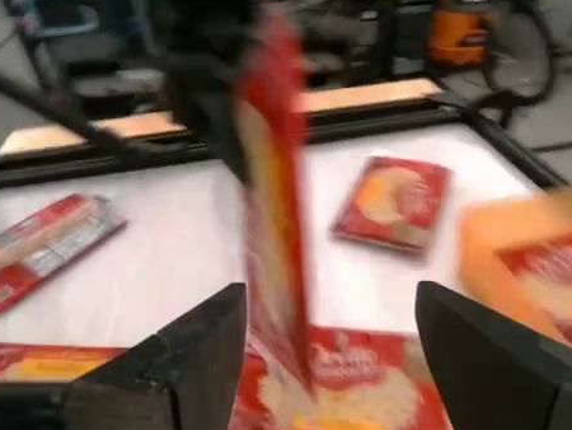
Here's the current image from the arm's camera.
Give the horizontal offset in the image from the fingertips to the packet at (1,270). Measure in cm. 30 left
Find the distance between the packet at (1,270) and the camera. Measure in cm. Leave out the unit. 41
